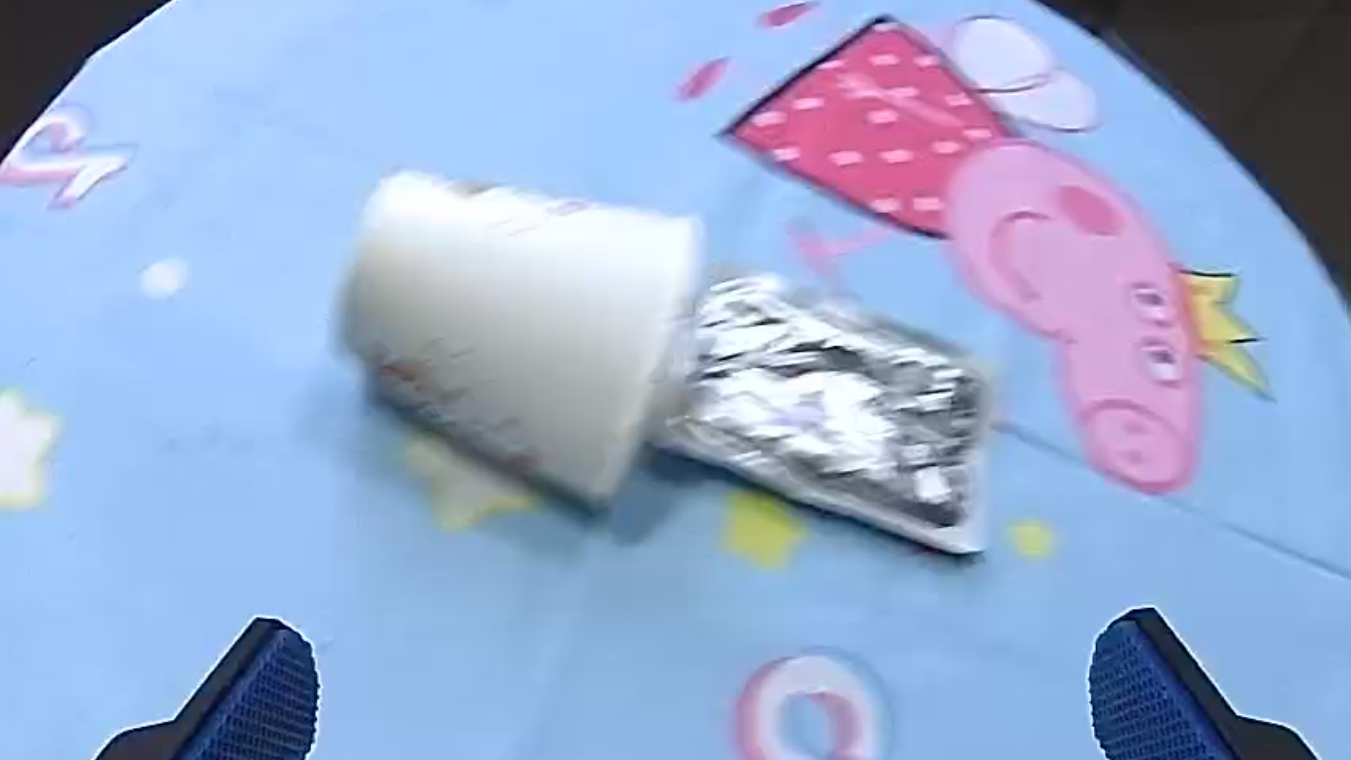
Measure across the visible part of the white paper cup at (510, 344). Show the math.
True span ≈ 6.8 cm
Endpoints: (490, 464), (537, 193)
Span in the image = sqrt((537 - 490)^2 + (464 - 193)^2) = 275 px
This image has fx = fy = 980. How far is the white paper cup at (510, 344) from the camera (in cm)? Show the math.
Depth = focal length * true span / span in the image = 980 * 6.8 / 275 = 24.2 cm
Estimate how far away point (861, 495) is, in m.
0.263
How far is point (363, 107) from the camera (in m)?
0.313
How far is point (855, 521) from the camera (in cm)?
26.9
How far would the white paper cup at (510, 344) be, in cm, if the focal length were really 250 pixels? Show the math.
Depth = focal length * true span / span in the image = 250 * 6.8 / 275 = 6.2 cm
